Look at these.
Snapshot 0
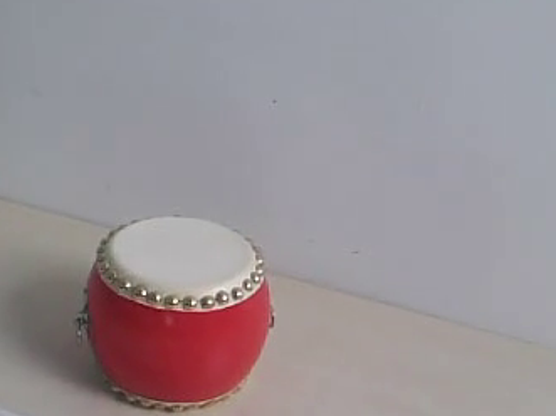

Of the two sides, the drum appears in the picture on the left.
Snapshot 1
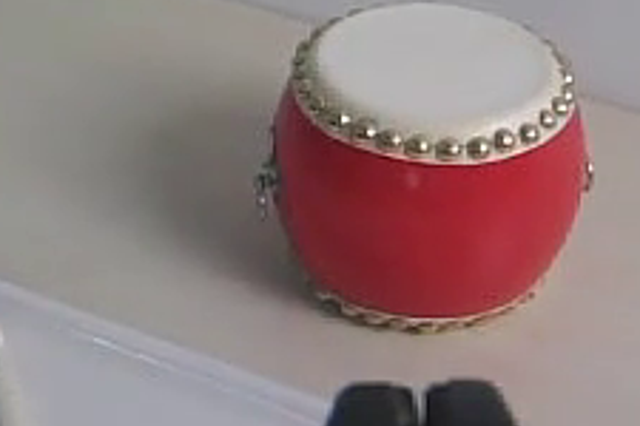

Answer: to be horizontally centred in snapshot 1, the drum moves left.
